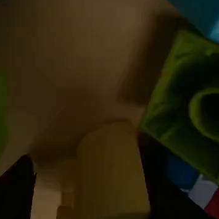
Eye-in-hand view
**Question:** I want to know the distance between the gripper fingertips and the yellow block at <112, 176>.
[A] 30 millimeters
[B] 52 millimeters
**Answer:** A

